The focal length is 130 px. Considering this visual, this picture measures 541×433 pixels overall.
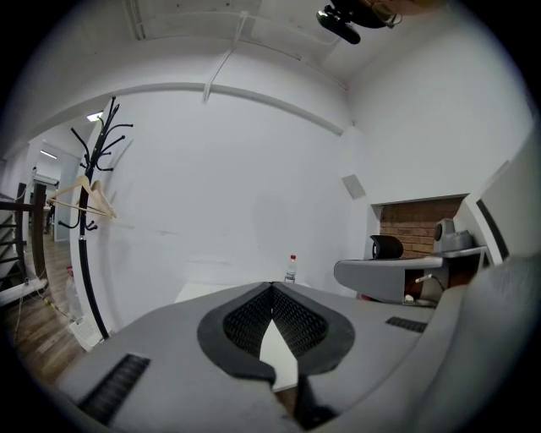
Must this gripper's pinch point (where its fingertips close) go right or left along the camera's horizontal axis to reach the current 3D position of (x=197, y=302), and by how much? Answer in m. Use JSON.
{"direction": "left", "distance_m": 0.052}

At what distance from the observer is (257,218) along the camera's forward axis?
2.707 feet

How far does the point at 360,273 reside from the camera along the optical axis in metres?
0.092

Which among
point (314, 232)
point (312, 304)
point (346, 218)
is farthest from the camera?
point (346, 218)

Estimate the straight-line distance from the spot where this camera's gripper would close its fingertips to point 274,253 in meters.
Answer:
0.762

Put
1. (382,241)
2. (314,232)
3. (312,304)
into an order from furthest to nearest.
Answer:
1. (314,232)
2. (382,241)
3. (312,304)

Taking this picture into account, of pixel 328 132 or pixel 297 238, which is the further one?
pixel 328 132

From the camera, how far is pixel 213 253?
0.727 meters

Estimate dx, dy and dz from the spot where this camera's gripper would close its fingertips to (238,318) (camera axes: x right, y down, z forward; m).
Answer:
(-0.027, 0.006, -0.050)

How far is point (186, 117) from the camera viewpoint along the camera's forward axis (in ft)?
2.272

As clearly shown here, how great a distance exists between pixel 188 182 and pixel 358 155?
4.534 ft

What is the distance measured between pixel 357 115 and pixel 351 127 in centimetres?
36.3

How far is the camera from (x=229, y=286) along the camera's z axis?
72.3cm

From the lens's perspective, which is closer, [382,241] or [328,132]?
[382,241]

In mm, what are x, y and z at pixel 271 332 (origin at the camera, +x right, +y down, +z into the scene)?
(-1, 446, 382)

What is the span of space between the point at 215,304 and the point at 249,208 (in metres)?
0.765

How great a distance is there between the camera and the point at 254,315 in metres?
0.074

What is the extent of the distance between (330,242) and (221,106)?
1.402m

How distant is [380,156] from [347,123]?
1.848 feet

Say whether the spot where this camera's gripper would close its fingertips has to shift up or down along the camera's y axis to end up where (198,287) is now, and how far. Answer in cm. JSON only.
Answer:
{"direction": "down", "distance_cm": 37.1}

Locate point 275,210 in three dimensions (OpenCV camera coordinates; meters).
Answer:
(0.022, -0.034, 0.864)

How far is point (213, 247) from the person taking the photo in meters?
0.729

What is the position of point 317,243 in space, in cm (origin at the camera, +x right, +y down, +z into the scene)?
(35.6, 22.6, 95.5)

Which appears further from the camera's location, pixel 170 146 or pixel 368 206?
pixel 368 206

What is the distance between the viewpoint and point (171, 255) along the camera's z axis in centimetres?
64.3

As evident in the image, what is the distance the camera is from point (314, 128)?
1.026 metres

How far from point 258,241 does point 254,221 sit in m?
0.130
